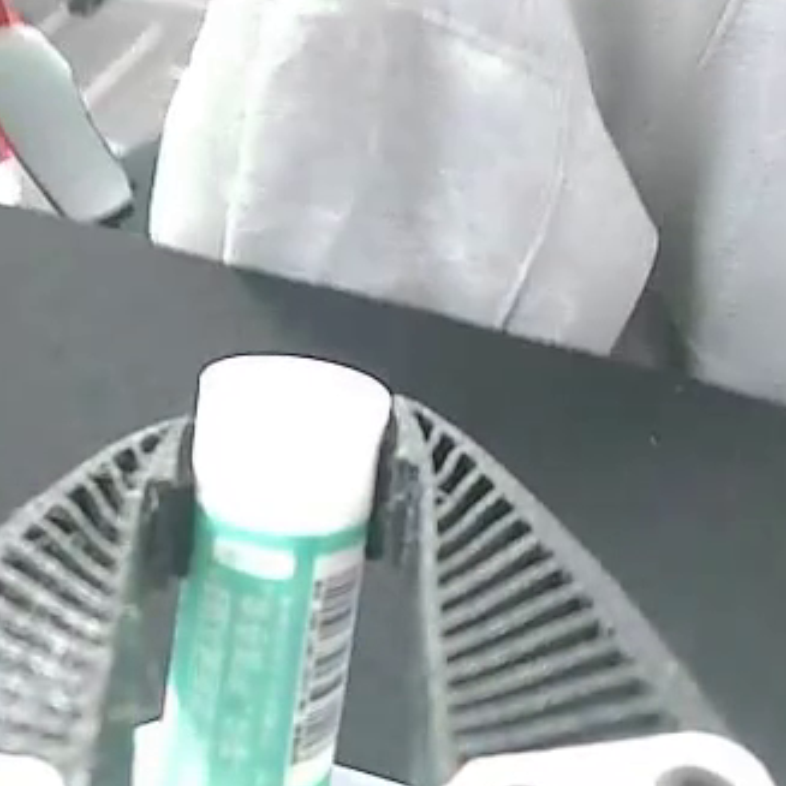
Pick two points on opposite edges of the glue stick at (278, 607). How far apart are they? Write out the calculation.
Actual size ~ 2.1 cm
Edge pixels: (181, 597), (353, 615)
Size in the image = sqrt((353 - 181)**2 + (615 - 597)**2) = 173 px
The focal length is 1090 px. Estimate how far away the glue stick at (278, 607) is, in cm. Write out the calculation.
Depth = focal length * actual size / size in the image = 1090 * 2.1 / 173 = 13.2 cm
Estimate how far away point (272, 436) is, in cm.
12.5
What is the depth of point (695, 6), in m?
0.549
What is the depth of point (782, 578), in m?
0.416
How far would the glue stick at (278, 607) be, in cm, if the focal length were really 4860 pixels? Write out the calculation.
Depth = focal length * actual size / size in the image = 4860 * 2.1 / 173 = 59.0 cm
